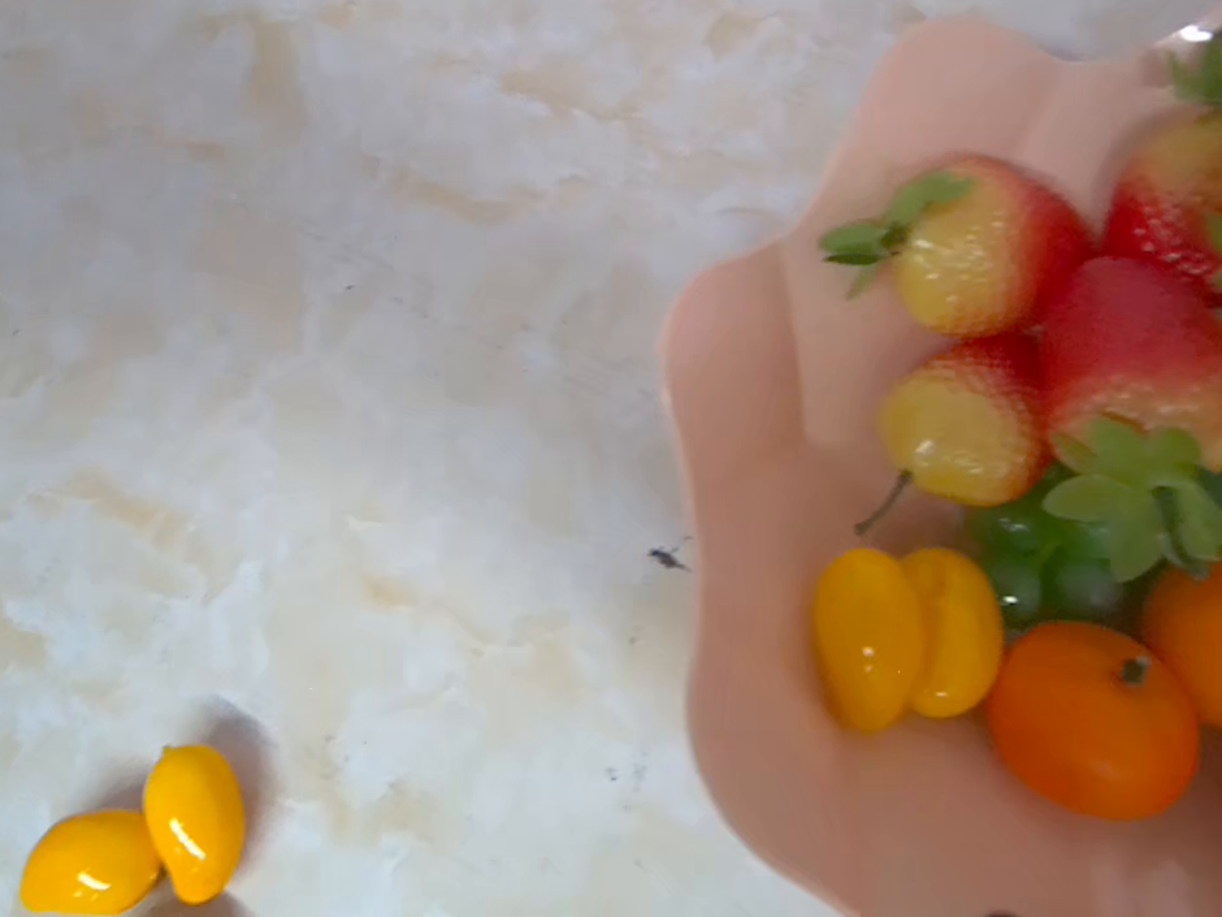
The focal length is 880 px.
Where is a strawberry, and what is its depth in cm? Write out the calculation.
Pixel: (980, 237)
Endpoints: (916, 178), (1011, 329)
Size in the image = sqrt((1011 - 916)^2 + (329 - 178)^2) = 178 px
Physical size: about 4.3 cm
Depth = focal length * physical size / size in the image = 880 * 4.3 / 178 = 21.3 cm
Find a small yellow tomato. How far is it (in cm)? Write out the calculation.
Pixel: (89, 872)
Endpoints: (26, 863), (159, 863)
Size in the image = 159 - 26 = 133 px
Physical size: about 3.7 cm
Depth = focal length * physical size / size in the image = 880 * 3.7 / 133 = 24.5 cm
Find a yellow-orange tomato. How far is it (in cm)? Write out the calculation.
Pixel: (193, 790)
Endpoints: (167, 749), (226, 884)
Size in the image = sqrt((226 - 167)^2 + (884 - 749)^2) = 147 px
Physical size: about 3.8 cm
Depth = focal length * physical size / size in the image = 880 * 3.8 / 147 = 22.7 cm
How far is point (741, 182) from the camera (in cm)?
30.1
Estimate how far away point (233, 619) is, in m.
0.277
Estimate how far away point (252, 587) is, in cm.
28.0
